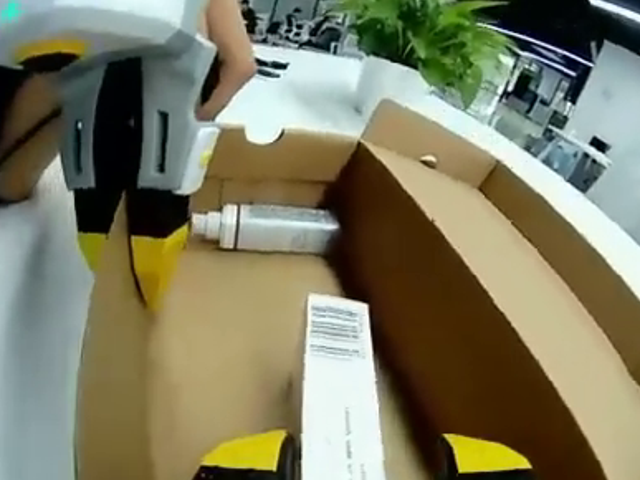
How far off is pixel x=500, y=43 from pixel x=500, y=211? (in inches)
16.6 in or so.
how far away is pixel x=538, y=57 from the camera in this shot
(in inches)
Looks like 173.1 in.
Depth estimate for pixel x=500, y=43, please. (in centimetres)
I'd estimate 50.9 cm.
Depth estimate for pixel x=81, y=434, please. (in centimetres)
7.2 cm from the camera.
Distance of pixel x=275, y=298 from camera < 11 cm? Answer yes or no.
no
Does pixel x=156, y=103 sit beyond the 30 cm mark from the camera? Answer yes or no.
no
